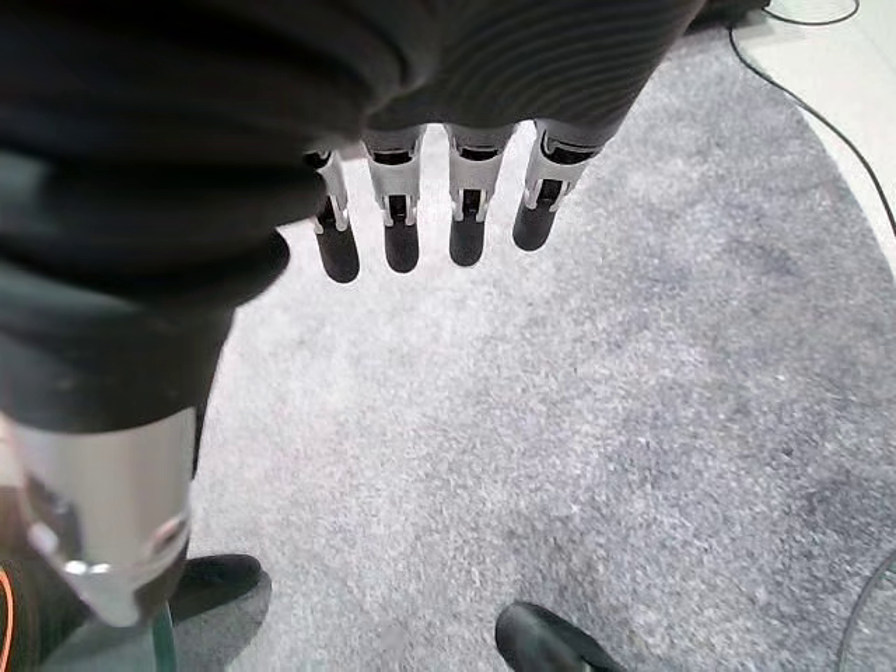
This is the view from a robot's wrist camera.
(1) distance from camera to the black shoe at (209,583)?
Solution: Depth: 53.1 cm.
